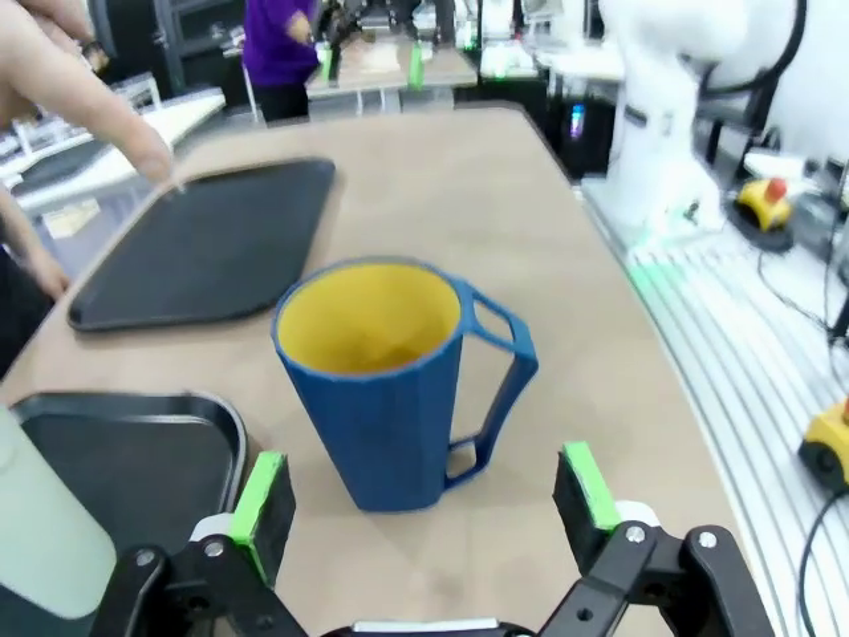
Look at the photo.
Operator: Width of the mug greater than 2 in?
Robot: Yes.
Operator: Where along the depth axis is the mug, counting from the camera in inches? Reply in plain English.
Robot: 6.4 in.
